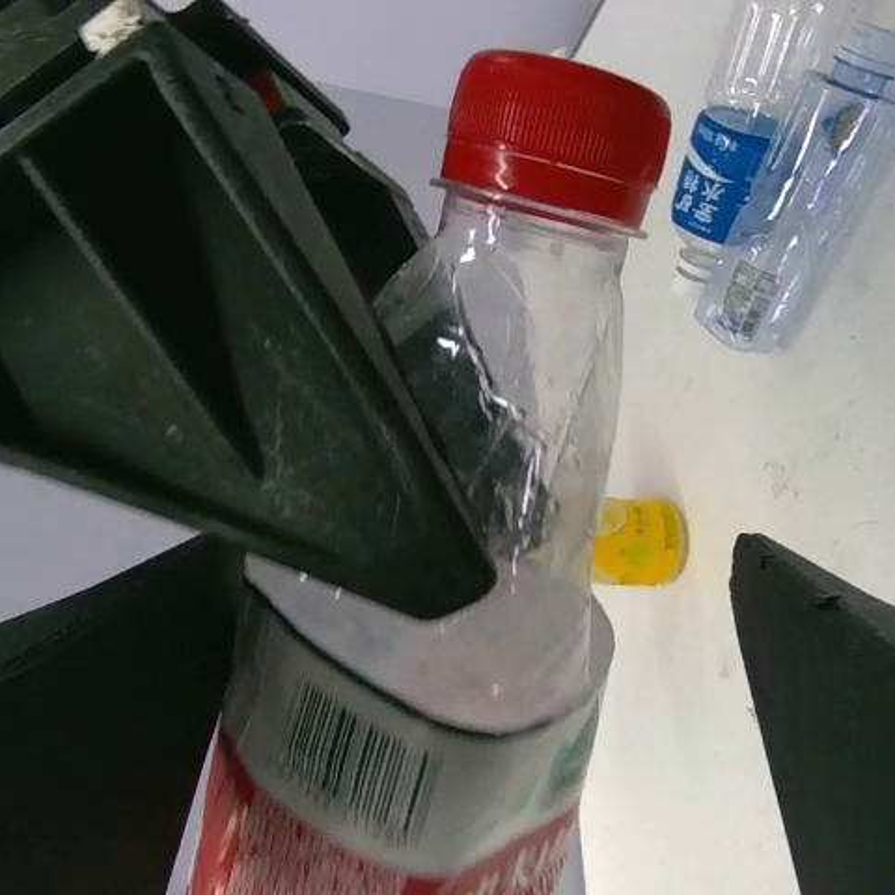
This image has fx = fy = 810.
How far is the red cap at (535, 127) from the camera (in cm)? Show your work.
True size ~ 3.1 cm
Edge pixels: (452, 105), (662, 161)
Size in the image = sqrt((662 - 452)**2 + (161 - 105)**2) = 217 px
Depth = focal length * true size / size in the image = 810 * 3.1 / 217 = 11.6 cm
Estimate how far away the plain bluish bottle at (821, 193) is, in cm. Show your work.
True size ~ 5.8 cm
Edge pixels: (764, 165), (856, 211)
Size in the image = sqrt((856 - 764)**2 + (211 - 165)**2) = 103 px
Depth = focal length * true size / size in the image = 810 * 5.8 / 103 = 45.6 cm
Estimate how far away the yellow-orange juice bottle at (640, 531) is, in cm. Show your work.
True size ~ 6.3 cm
Edge pixels: (640, 498), (640, 584)
Size in the image = 584 - 498 = 86 px
Depth = focal length * true size / size in the image = 810 * 6.3 / 86 = 59.3 cm
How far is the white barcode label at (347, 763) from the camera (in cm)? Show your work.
True size ~ 2.4 cm
Edge pixels: (284, 726), (428, 812)
Size in the image = sqrt((428 - 284)**2 + (812 - 726)**2) = 168 px
Depth = focal length * true size / size in the image = 810 * 2.4 / 168 = 11.6 cm
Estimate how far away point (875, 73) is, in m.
0.41
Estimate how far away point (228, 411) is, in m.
0.10
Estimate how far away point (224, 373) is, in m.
0.10
